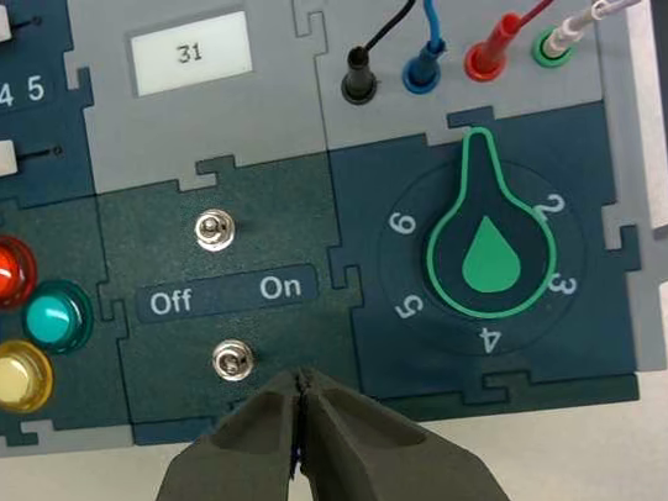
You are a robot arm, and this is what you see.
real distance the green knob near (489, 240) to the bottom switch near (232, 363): 10.7 cm
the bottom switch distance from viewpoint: 21.4 cm
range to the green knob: 17.6 cm
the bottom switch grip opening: 1.7 cm
